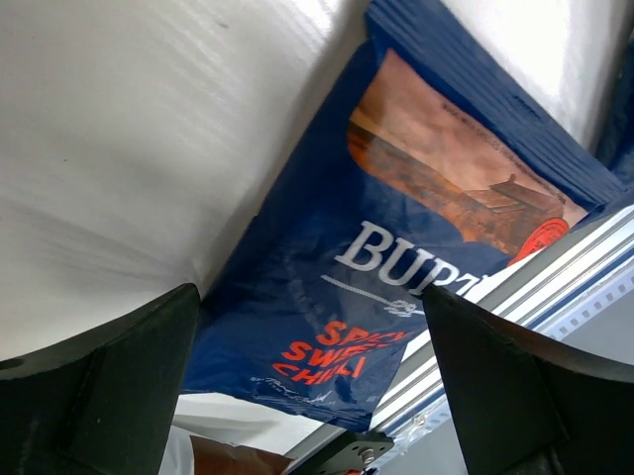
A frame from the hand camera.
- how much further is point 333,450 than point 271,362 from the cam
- 16.2 cm
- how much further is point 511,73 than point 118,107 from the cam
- 3.4 cm
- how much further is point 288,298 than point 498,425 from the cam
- 5.2 cm
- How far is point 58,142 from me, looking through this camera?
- 10.4 cm
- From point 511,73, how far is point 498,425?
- 11.7 cm
